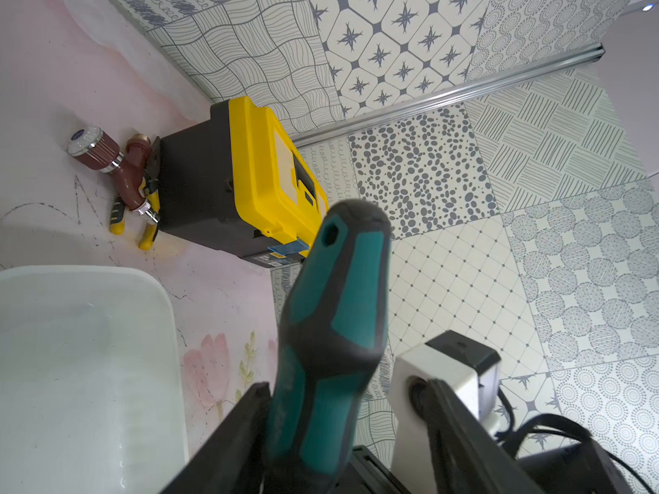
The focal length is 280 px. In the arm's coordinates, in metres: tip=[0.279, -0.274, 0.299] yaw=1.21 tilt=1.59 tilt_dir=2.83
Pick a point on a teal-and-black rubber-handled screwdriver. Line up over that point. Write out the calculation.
Teal-and-black rubber-handled screwdriver: pixel (333, 321)
Where the gripper would land: left of the picture
Offset right in the picture ≈ -0.036 m, after correcting for the viewing angle (in raw pixels, the point is right of the landing spot)
Offset up in the picture ≈ -0.008 m
Picture right, in the arm's axes = (cos(yaw), sin(yaw)) = (cos(1.21), sin(1.21)) = (0.353, 0.936)
Picture up, in the arm's axes = (-sin(yaw), cos(yaw)) = (-0.936, 0.353)
Move = offset right × picture right + offset up × picture up = -0.036 × (0.353, 0.936) + (-0.008) × (-0.936, 0.353) = (-0.005, -0.037) m
Target = tip + move = (0.279, -0.274) + (-0.005, -0.037) = (0.274, -0.311) m
Distance to move = √((-0.005)² + (-0.037)²) = 0.037 m
Lined up before moving (within 0.02 m)? 0.037 ≥ 0.02, so no
